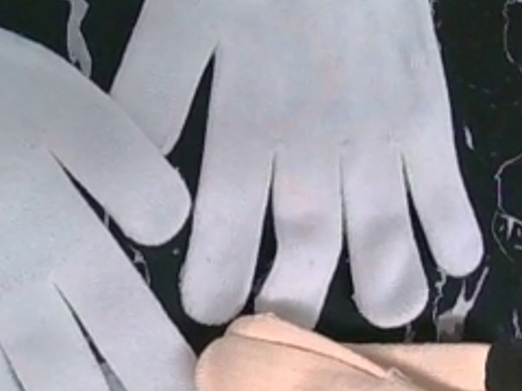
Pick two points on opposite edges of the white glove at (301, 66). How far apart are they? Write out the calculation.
Actual size: about 13.0 cm
Edge pixels: (125, 106), (435, 37)
Apparent size = sqrt((435 - 125)^2 + (106 - 37)^2) = 318 px
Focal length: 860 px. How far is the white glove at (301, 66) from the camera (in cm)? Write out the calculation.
Distance = focal length * actual size / apparent size = 860 * 13.0 / 318 = 35.2 cm
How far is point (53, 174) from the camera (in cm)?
32.1
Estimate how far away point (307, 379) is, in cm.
31.2
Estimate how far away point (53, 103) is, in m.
0.321
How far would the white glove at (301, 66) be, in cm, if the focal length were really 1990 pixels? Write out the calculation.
Distance = focal length * actual size / apparent size = 1990 * 13.0 / 318 = 81.4 cm
